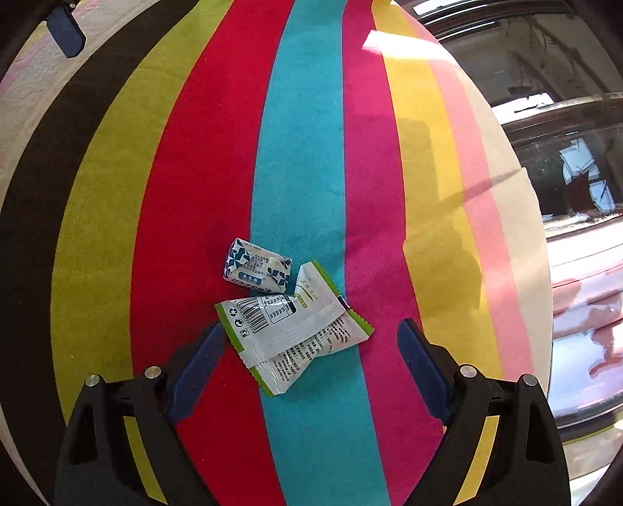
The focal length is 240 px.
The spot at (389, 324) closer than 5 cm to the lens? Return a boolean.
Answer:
false
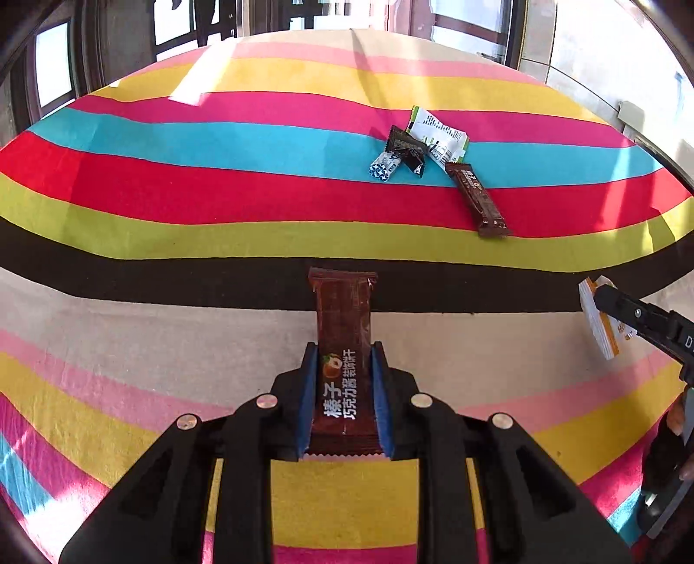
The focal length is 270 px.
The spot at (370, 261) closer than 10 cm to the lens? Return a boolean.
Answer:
false
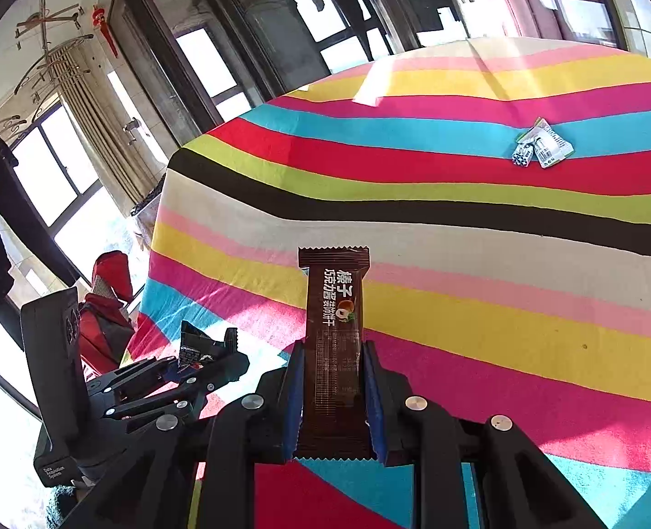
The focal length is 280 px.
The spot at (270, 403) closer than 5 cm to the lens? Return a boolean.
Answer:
false
